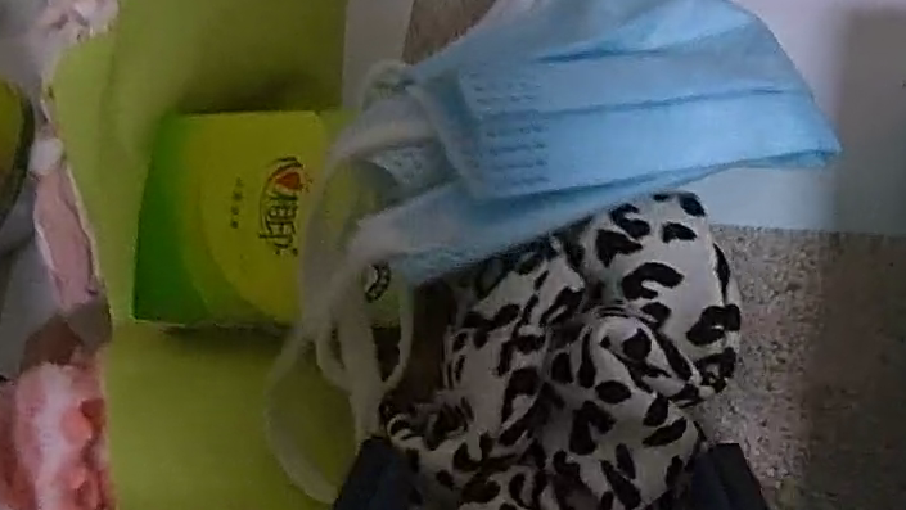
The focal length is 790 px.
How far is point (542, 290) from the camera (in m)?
0.120
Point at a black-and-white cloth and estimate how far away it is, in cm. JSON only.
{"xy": [553, 446], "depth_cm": 11.2}
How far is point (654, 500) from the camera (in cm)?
11.0
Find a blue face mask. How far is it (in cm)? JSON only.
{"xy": [609, 81], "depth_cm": 13.8}
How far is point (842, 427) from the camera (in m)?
0.143
